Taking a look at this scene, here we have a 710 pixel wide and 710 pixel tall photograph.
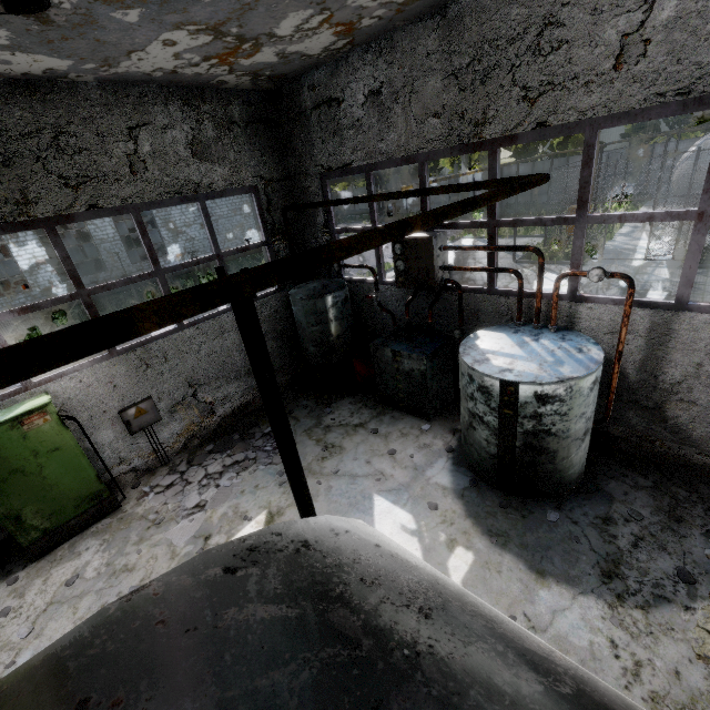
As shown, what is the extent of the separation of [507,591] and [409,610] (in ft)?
13.2

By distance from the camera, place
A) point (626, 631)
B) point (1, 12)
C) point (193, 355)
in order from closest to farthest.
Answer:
point (1, 12) → point (626, 631) → point (193, 355)

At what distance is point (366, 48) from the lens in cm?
613

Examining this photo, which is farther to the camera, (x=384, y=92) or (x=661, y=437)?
(x=384, y=92)

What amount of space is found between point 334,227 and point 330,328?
243cm

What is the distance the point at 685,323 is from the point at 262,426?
7.91 m

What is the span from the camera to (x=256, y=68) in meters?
6.38

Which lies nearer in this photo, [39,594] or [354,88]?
[39,594]

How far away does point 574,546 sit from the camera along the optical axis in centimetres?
483

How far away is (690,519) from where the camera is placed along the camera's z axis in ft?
16.1

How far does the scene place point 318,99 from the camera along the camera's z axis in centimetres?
720

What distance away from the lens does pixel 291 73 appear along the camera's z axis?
7.02 m

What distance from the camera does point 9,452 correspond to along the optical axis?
18.0ft

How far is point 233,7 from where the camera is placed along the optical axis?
4215mm

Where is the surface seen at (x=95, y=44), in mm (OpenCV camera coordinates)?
(-3312, -3965, 4539)

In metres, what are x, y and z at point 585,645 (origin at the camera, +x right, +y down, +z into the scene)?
(2.51, 3.16, 3.87)

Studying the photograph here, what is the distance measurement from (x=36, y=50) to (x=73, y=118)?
51.1 inches

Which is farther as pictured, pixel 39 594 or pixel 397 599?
pixel 39 594

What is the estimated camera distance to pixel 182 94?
6645 mm

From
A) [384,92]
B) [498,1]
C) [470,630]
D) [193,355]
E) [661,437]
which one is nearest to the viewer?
[470,630]

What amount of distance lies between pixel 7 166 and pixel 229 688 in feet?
24.0

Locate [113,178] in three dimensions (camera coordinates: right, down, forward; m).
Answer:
(-4.17, -3.06, 6.14)

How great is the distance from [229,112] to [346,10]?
3557 mm
